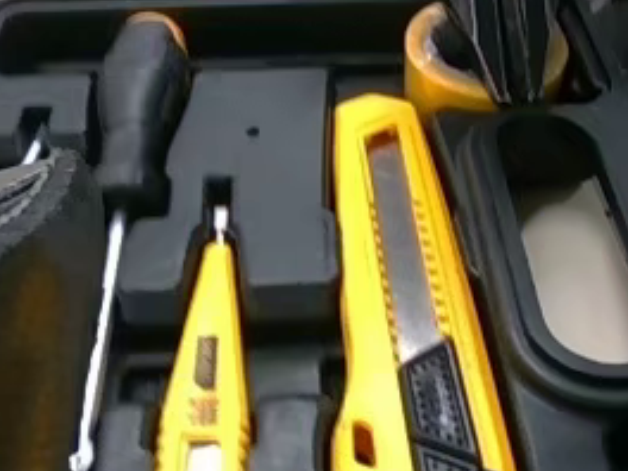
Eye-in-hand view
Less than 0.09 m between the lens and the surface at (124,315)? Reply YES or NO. NO
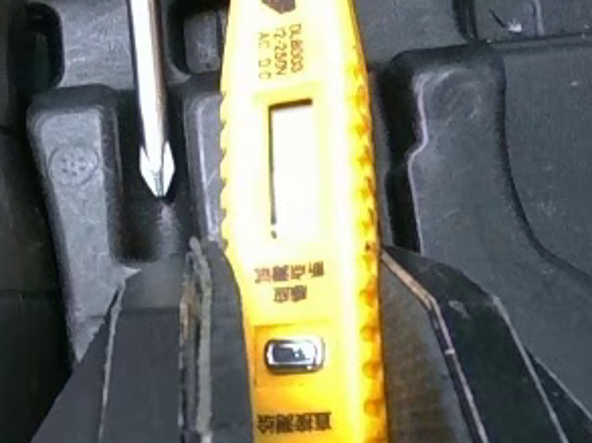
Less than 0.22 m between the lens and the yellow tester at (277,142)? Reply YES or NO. YES
